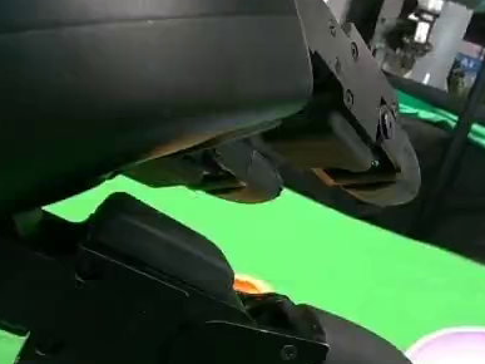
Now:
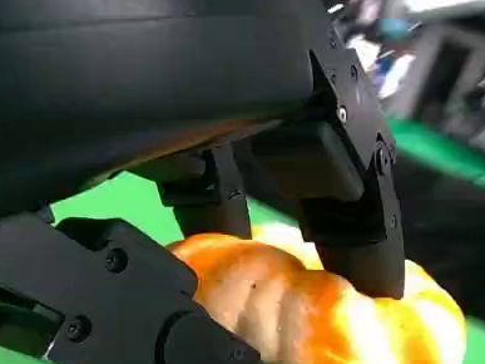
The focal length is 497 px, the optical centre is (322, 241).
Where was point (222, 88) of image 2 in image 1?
on the gripper
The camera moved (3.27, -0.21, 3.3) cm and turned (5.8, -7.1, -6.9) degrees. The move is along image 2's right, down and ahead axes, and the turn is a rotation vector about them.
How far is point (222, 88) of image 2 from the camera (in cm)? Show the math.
Same point in image 1: it moves with the camera, so can't triangulate
Depth by eye ≈ 7.1 cm
